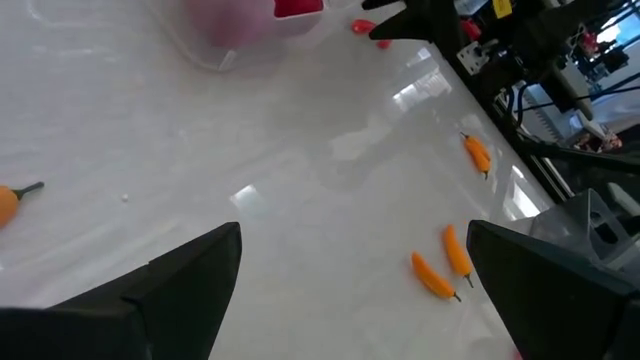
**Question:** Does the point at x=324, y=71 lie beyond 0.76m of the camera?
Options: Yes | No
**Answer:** No

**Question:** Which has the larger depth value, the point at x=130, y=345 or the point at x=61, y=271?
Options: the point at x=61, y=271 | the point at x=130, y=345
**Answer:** the point at x=61, y=271

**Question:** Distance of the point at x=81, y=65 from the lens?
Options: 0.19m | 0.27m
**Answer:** 0.19m

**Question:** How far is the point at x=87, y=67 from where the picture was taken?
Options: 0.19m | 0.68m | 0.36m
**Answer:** 0.19m

